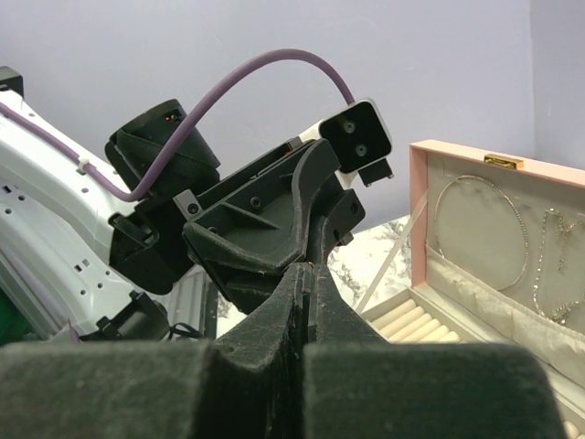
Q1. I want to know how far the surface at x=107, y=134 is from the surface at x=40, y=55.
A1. approx. 14.0 centimeters

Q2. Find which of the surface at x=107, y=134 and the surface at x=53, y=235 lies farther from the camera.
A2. the surface at x=107, y=134

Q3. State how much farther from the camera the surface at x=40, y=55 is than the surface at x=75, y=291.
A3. approx. 17.7 centimeters

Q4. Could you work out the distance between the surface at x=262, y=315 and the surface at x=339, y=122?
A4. approx. 19.8 centimeters

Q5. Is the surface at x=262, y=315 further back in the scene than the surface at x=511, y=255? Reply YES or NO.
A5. NO

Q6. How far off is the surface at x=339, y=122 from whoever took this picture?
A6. approx. 26.7 centimeters

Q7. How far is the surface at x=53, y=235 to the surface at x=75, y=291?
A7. approx. 6.4 centimeters

